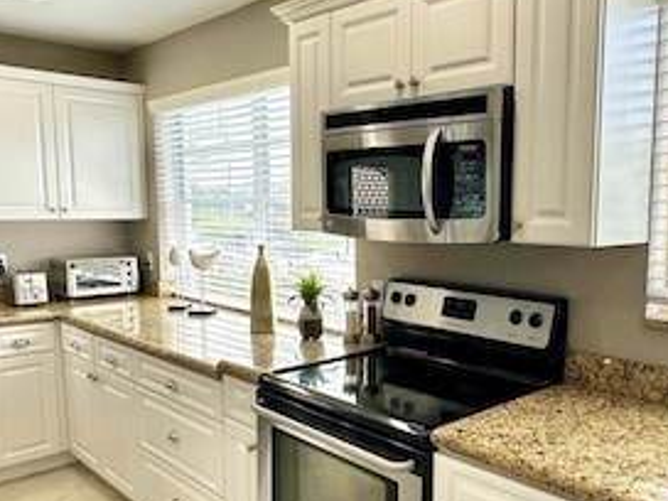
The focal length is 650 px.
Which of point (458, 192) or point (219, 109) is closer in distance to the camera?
point (458, 192)

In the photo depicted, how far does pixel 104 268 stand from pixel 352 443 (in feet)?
9.23

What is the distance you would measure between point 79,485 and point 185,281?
4.07ft

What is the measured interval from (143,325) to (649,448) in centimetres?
246

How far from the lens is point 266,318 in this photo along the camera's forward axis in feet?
9.74

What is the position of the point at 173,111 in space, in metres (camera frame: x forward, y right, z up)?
(4.05, -0.90, 0.81)

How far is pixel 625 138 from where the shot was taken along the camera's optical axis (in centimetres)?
167

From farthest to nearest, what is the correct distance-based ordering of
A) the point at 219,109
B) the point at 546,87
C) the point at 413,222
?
the point at 219,109, the point at 413,222, the point at 546,87

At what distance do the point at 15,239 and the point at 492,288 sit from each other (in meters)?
3.10

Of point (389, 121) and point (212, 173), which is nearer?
point (389, 121)

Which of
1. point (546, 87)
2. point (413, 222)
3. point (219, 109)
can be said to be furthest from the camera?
point (219, 109)

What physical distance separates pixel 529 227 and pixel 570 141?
255 millimetres

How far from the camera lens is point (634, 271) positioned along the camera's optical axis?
5.96 feet

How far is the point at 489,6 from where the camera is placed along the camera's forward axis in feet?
5.94

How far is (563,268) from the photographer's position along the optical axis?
1996mm

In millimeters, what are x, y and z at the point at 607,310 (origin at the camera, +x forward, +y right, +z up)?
(1881, 845, -185)

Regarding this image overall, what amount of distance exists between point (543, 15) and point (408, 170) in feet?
1.96

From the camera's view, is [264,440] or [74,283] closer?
[264,440]

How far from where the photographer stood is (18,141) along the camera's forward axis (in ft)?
12.8

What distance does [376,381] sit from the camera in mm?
2044

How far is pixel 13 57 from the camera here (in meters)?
4.16

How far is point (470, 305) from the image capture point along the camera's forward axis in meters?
2.21

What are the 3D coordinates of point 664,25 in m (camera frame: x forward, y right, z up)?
(1.75, 0.94, 0.63)
